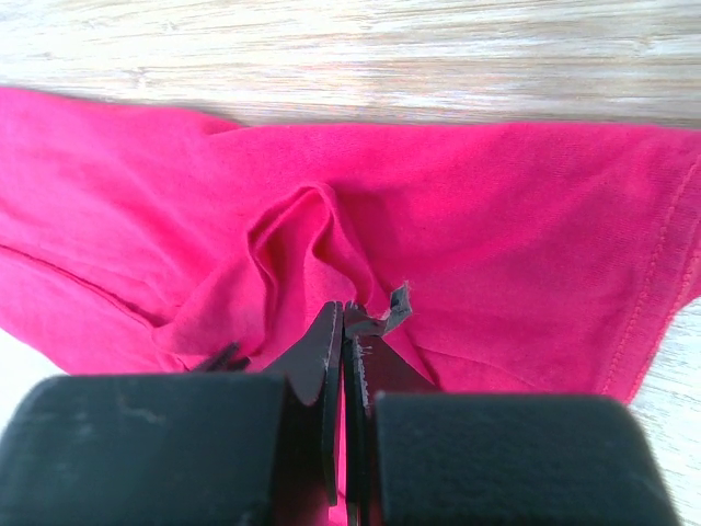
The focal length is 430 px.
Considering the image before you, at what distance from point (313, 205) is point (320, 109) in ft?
0.142

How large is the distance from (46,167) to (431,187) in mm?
285

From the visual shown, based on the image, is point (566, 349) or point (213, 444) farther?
point (566, 349)

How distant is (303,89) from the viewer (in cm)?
18.9

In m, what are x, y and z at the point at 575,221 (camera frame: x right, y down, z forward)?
(0.071, -0.013, 0.136)

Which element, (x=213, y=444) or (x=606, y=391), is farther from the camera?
(x=606, y=391)

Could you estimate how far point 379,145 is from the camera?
0.168 m

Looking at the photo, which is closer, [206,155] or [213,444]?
[213,444]

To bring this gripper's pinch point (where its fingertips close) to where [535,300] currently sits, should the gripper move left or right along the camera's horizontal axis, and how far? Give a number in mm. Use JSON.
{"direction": "right", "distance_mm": 66}

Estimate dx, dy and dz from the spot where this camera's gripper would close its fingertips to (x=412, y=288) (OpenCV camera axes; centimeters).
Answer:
(2.7, -0.8, 2.2)

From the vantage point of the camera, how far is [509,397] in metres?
0.034

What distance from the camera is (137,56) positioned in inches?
9.58

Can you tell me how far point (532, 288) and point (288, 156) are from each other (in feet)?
0.370

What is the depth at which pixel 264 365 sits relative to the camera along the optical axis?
0.215 m

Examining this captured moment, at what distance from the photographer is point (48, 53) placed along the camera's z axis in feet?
0.955

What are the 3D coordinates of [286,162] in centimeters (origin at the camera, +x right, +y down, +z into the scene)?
(-2.9, -4.4, 18.8)

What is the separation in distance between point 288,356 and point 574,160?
107 mm

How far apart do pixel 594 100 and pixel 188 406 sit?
14.8 centimetres

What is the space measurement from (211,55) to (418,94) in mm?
116

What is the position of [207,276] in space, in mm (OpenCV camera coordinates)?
(-73, 7, 217)

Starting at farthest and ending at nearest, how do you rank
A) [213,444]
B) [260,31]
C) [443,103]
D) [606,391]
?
[260,31] → [443,103] → [606,391] → [213,444]

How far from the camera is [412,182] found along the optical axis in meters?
0.163

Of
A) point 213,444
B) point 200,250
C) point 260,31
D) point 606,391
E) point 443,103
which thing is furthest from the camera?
point 200,250

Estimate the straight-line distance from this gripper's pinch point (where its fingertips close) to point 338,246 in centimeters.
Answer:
3.7

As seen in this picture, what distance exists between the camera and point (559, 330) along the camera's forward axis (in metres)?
0.146

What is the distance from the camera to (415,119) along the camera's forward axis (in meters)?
0.165

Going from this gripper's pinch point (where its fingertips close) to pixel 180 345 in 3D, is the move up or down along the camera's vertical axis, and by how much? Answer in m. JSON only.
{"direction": "down", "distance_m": 0.026}
